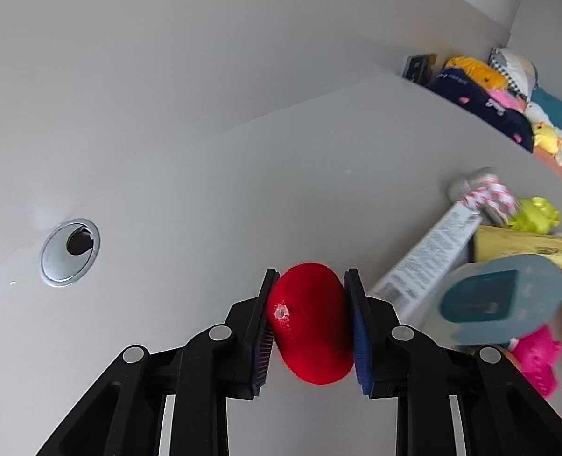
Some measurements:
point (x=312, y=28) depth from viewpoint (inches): 11
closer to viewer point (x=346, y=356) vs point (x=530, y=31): point (x=346, y=356)
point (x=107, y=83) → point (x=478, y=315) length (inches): 12
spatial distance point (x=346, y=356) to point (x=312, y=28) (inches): 13
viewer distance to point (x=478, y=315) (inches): 6
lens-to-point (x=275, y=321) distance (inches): 4
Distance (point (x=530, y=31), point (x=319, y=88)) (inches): 113
